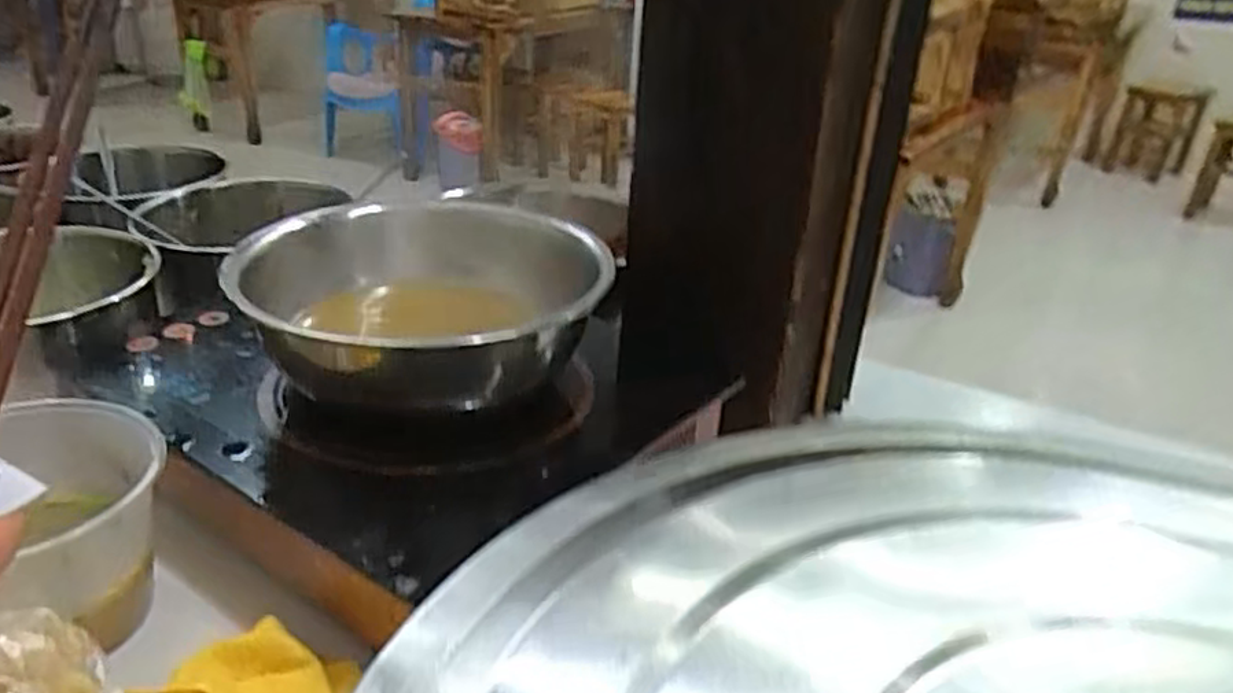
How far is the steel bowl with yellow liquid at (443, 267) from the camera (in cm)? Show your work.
Edges: (218, 282), (614, 282)
Actual size ~ 27.2 cm
Size in the image = 614 - 218 = 396 px
Focal length ~ 910 px
Distance = focal length * actual size / size in the image = 910 * 27.2 / 396 = 62.5 cm
